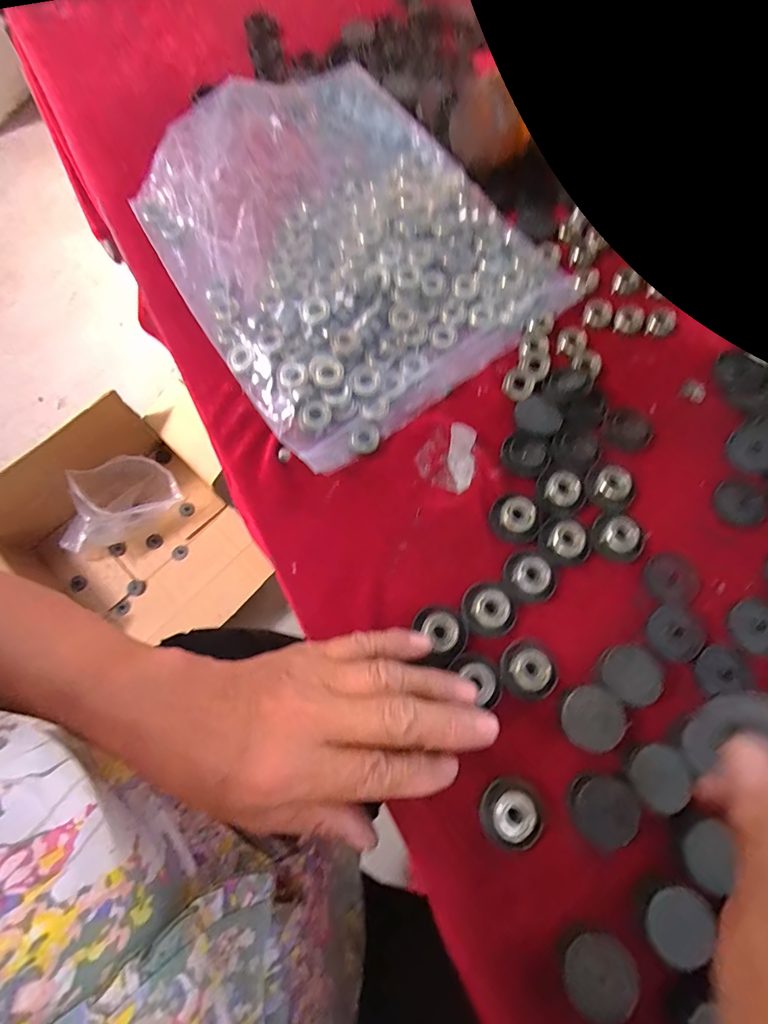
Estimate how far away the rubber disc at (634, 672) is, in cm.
25.3
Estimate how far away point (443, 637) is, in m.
0.257
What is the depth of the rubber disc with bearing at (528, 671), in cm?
26.1
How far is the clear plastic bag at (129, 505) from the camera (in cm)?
93.9
